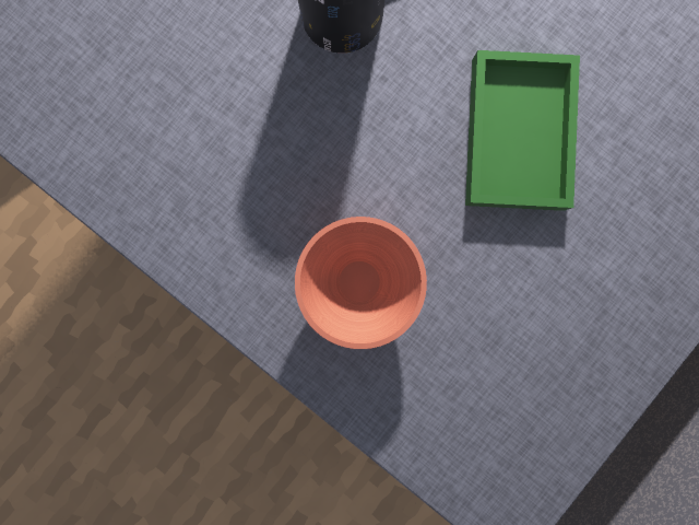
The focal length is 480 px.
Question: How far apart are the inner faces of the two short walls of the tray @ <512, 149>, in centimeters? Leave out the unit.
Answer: 11.8

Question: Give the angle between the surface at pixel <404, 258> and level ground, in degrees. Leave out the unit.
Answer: 61

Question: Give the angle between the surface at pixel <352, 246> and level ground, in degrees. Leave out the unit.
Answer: 55

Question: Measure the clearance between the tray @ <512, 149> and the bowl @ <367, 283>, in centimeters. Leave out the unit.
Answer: 7.3

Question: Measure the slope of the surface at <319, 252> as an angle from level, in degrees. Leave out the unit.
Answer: 62

